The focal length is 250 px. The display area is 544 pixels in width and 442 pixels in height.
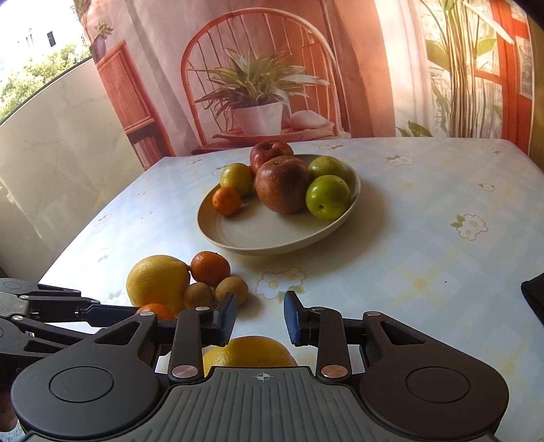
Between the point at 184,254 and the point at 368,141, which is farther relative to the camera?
the point at 368,141

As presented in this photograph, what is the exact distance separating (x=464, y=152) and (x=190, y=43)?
0.639 meters

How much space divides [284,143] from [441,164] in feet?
0.762

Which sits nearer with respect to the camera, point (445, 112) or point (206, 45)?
point (445, 112)

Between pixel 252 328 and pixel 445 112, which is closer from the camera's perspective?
pixel 252 328

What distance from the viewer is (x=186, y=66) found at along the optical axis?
53.1cm

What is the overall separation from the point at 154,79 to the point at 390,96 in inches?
24.39

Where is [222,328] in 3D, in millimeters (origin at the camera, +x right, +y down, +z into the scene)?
(-16, 37, 98)

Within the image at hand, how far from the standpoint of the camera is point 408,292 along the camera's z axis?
0.173 m

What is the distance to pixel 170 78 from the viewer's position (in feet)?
1.864

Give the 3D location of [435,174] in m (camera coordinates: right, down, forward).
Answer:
(0.233, -0.083, 0.273)

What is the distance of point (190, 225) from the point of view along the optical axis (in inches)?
13.43

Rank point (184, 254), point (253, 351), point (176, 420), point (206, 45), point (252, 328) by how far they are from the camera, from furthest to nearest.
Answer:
point (206, 45)
point (184, 254)
point (252, 328)
point (253, 351)
point (176, 420)

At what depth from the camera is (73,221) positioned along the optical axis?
2.987ft

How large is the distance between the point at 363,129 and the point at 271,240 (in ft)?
1.393

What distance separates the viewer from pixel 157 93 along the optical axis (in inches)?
24.12

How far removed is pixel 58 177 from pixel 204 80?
30.41 inches

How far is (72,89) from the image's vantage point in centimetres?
68.5

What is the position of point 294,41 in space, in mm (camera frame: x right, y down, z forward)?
(72, -414, 417)

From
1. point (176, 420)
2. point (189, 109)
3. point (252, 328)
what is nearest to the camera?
point (176, 420)

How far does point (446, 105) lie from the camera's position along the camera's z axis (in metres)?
0.383

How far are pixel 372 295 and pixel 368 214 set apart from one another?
4.14 inches

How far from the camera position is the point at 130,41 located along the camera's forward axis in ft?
1.615
